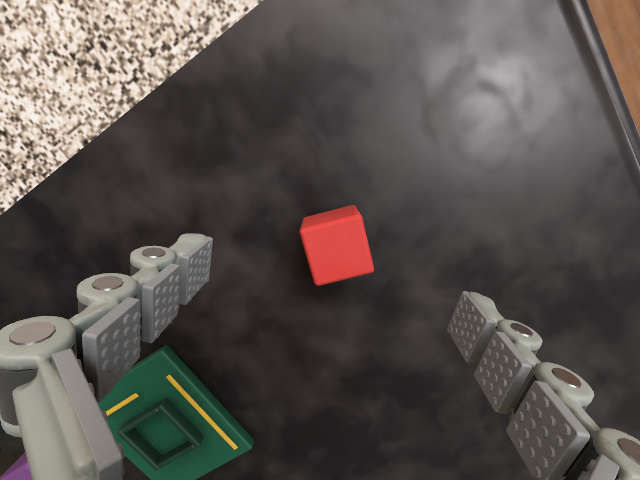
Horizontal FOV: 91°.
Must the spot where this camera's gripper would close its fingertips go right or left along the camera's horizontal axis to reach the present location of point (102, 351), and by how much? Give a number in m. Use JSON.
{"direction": "left", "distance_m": 0.061}

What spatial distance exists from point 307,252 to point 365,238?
37 mm

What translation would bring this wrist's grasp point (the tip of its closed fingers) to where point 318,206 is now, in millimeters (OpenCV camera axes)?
(-8, -45, 81)

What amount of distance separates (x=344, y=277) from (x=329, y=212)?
4.8 centimetres

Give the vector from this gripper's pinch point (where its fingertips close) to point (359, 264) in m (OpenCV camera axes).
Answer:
(0.018, -0.006, 0.050)

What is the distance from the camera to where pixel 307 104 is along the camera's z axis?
0.691 ft

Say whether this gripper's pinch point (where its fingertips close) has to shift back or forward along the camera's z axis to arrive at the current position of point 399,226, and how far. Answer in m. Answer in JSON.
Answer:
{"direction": "forward", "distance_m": 0.085}

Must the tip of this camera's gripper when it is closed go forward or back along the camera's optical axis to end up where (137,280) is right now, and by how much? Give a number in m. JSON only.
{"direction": "back", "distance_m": 0.048}

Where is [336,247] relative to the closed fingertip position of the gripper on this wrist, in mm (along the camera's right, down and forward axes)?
(4, -16, 47)

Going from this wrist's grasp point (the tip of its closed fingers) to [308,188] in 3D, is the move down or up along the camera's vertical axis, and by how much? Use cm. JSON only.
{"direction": "up", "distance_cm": 5.8}

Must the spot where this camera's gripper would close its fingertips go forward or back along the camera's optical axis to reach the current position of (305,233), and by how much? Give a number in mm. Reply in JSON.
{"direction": "forward", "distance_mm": 45}

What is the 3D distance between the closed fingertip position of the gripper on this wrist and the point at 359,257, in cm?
5.3

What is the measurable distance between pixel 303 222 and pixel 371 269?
0.055m

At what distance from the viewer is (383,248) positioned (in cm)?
23.7

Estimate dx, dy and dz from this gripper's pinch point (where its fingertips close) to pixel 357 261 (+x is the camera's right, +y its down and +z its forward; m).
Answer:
(0.017, -0.007, 0.050)

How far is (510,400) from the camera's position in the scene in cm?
10.6

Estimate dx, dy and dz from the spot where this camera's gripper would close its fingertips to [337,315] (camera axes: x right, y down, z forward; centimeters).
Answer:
(0.7, 4.0, 10.4)

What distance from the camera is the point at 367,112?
0.212 m

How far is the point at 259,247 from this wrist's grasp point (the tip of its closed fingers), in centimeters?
10.5

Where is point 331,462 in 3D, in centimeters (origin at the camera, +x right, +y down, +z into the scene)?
(1.1, 20.7, 29.3)
